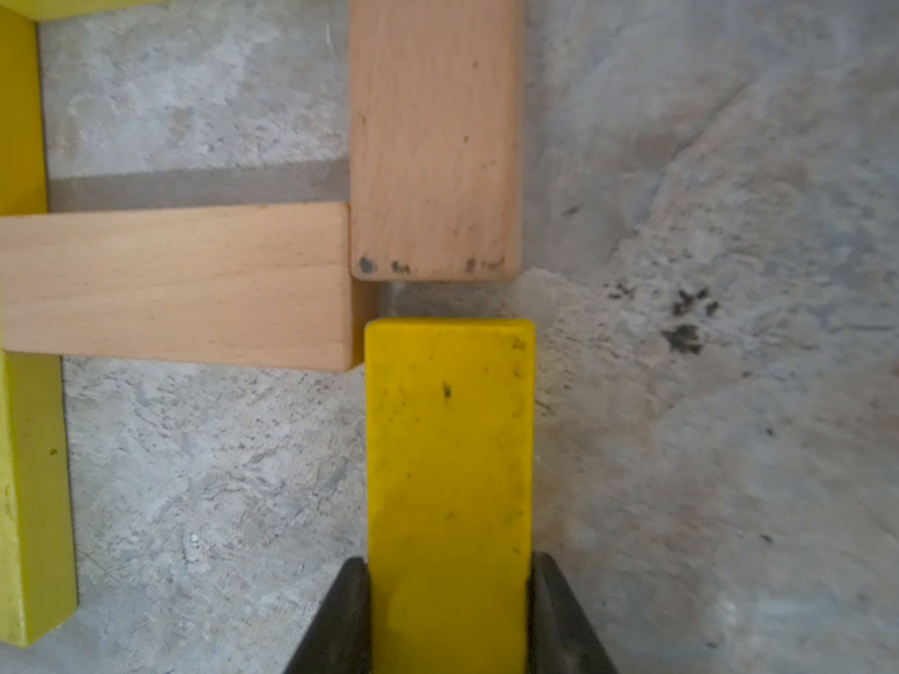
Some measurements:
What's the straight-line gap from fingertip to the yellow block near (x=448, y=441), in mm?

Close to 34 mm.

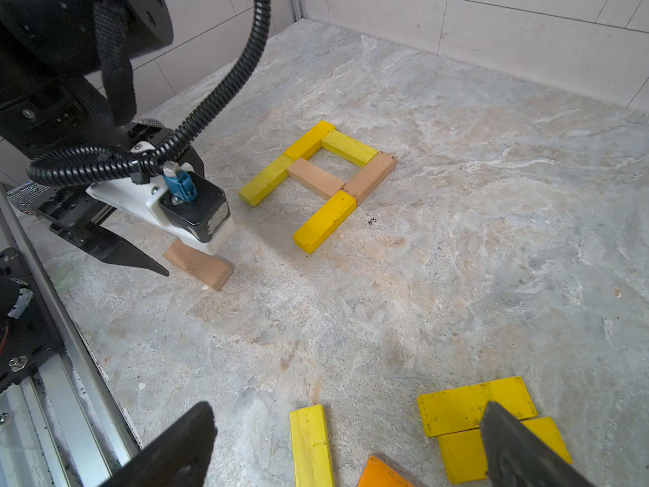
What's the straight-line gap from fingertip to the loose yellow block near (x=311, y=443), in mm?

Close to 166 mm.

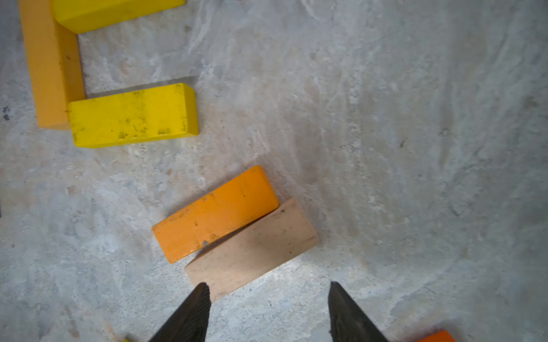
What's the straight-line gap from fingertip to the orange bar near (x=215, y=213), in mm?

Close to 56 mm.

